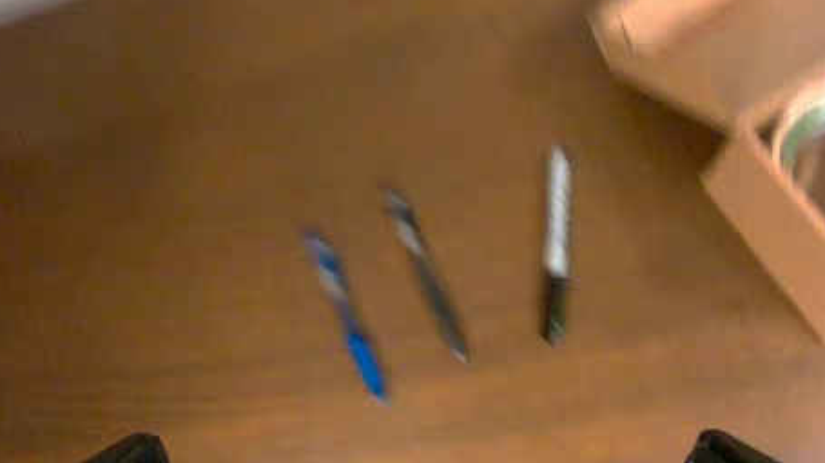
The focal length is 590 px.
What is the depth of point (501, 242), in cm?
43.7
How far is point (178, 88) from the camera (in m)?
0.52
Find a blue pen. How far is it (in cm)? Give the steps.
Location: (332, 278)
Opposite edges: (314, 230), (378, 398)
Size in pixels = √((378 - 314)² + (398 - 230)²) = 180 px
True size ≈ 14.1 cm
Distance from the camera = focal length · true size / size in pixels = 590 · 14.1 / 180 = 46.2 cm
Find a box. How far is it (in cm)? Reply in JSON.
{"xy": [820, 0], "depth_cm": 36.2}
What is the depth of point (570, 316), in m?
0.42
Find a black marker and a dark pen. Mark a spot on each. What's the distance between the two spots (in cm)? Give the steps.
Black marker: pixel (557, 164), depth ≈ 43.3 cm
Dark pen: pixel (401, 211), depth ≈ 45.3 cm
Offset across the image ≈ 12.0 cm
Depth offset = 45.3 - 43.3 = 2.0 cm
Distance = √(offset across the image² + depth offset²) = √(12.0² + 2.0²) = 12.2 cm
